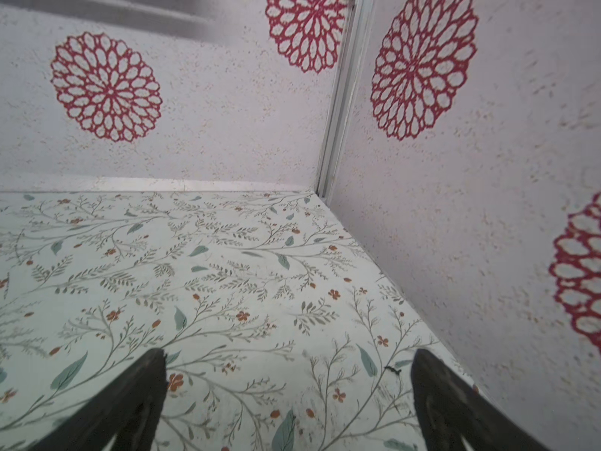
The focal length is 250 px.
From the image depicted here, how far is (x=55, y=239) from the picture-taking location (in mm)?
346

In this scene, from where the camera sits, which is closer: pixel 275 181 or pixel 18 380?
pixel 18 380

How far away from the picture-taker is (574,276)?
25.0 centimetres

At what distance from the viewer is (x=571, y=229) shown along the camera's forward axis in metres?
0.250

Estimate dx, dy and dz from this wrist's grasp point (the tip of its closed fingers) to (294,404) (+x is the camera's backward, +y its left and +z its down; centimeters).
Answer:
(-13.6, 0.0, 10.3)

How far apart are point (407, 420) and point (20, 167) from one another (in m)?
0.712

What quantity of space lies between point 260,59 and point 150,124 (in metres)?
0.253

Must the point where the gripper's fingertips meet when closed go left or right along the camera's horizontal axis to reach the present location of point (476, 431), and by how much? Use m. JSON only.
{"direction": "right", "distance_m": 0.049}

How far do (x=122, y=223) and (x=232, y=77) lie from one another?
333 millimetres

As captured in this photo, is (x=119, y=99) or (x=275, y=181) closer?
(x=119, y=99)

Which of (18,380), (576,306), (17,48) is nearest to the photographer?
(18,380)

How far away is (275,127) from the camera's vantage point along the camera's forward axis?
57.8 cm

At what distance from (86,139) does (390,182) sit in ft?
1.910

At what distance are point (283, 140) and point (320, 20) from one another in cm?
23.5

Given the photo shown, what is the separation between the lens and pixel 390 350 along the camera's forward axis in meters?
0.295

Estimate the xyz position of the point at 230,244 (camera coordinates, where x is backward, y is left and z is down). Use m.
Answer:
(-0.404, 0.115, 0.029)

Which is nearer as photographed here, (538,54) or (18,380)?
(18,380)

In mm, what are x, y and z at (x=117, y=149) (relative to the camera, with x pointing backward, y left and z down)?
(-491, 372, -145)

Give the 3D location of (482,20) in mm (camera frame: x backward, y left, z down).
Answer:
(-307, -218, -230)

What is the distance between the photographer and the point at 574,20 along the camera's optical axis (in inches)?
9.34

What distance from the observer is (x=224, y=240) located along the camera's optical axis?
16.20 inches

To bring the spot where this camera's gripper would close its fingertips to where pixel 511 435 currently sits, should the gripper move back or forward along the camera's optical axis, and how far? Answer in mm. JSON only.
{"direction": "back", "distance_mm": 33}

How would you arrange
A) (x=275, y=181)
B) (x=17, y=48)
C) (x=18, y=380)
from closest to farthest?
(x=18, y=380)
(x=17, y=48)
(x=275, y=181)

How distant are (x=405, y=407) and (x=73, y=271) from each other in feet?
1.330

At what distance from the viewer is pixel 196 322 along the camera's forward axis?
0.921 ft

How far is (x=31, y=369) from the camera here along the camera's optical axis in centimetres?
21.3

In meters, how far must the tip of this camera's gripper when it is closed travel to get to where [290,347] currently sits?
0.195
